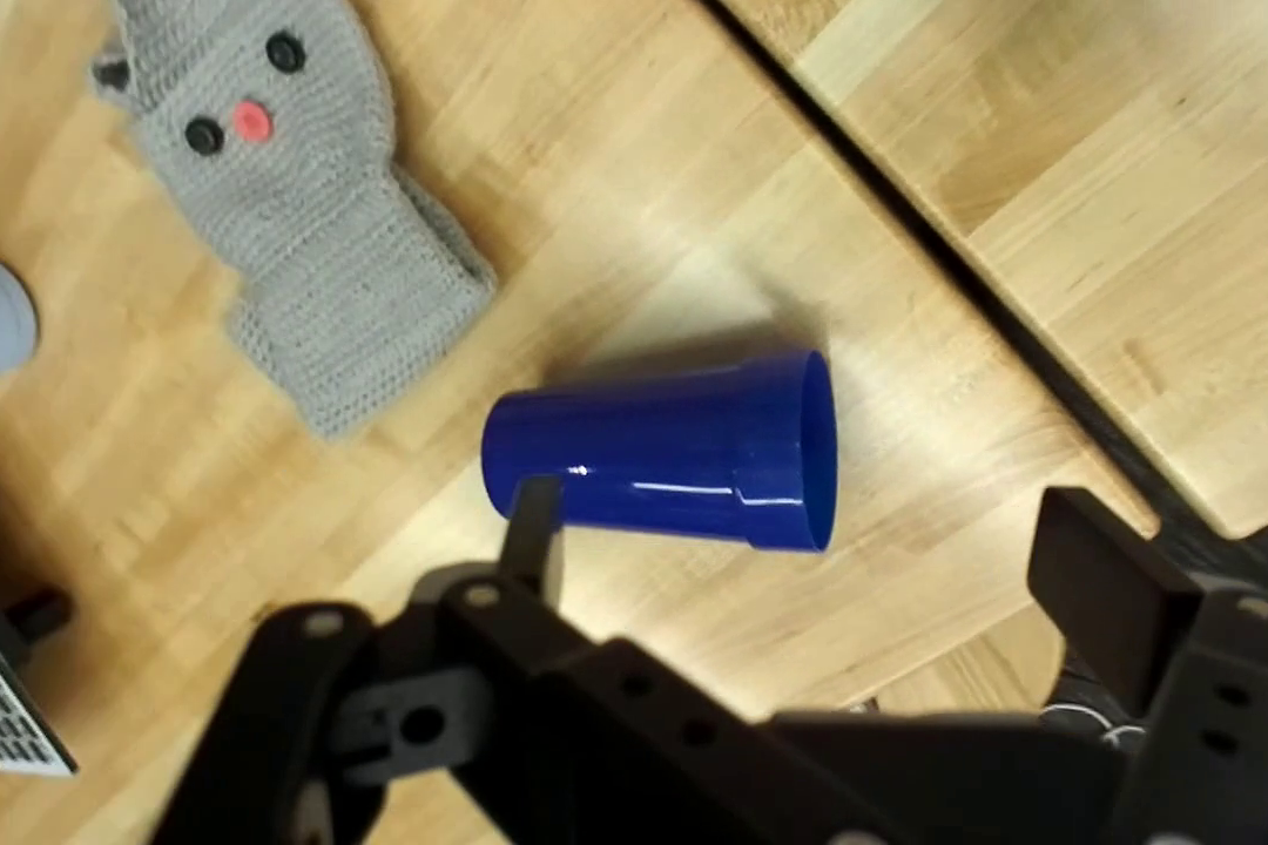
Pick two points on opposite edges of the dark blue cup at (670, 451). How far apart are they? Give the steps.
Physical size ~ 16.6 cm
Edges: (481, 451), (836, 451)
Apparent size = 836 - 481 = 355 px
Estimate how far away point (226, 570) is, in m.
0.56
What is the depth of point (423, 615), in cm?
11.5
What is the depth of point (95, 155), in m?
0.48
